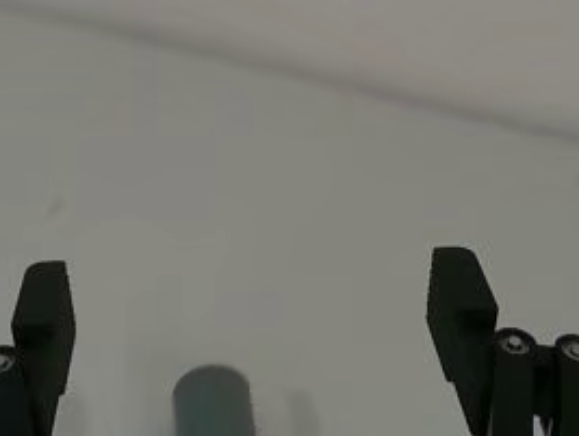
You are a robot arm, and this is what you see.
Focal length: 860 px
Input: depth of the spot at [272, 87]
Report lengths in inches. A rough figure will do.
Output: 18 inches
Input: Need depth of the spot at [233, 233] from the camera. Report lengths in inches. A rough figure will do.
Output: 15 inches
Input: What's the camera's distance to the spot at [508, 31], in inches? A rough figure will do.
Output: 18 inches
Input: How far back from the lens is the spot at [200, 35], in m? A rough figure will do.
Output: 0.51 meters
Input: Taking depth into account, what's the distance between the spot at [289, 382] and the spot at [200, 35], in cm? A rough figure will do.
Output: 25 centimeters
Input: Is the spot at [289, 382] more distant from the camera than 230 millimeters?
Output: yep
